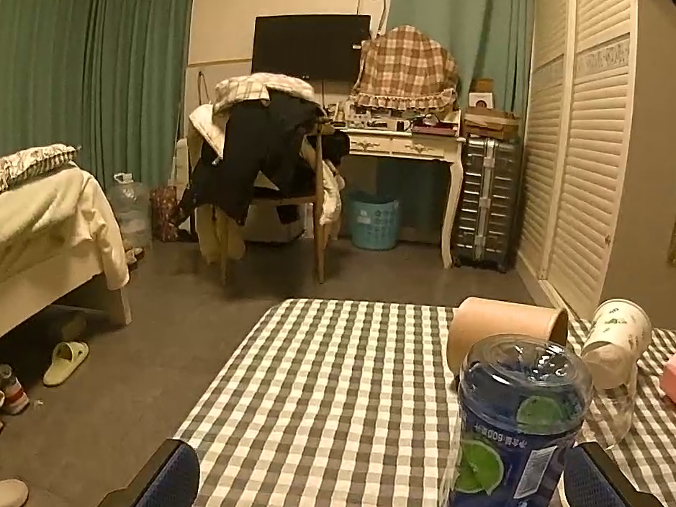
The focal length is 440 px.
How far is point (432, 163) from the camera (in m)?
2.478
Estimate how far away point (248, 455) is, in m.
0.291
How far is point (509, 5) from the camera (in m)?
2.138
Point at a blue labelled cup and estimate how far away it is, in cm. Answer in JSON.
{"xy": [523, 392], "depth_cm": 20.3}
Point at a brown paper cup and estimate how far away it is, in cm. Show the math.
Position in the image: (479, 317)
Edge pixels: (447, 340), (560, 309)
Apparent span = sqrt((560 - 447)^2 + (340 - 309)^2) = 117 px
Actual span ≈ 9.8 cm
Depth = focal length * actual span / apparent span = 440 * 9.8 / 117 = 36.9 cm
